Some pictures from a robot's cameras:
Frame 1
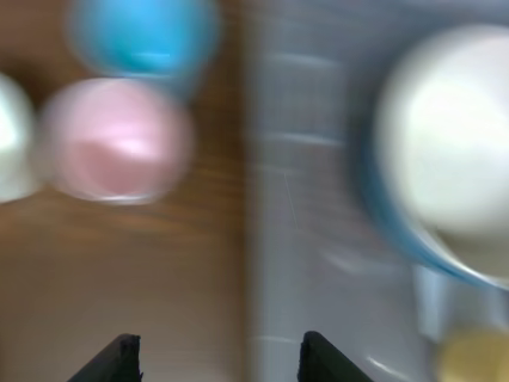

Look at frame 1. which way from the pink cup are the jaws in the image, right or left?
Right.
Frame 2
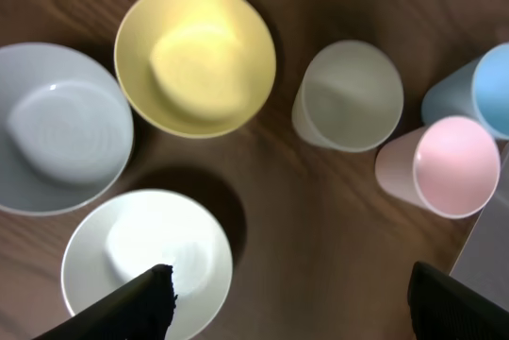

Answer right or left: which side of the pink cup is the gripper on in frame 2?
Left.
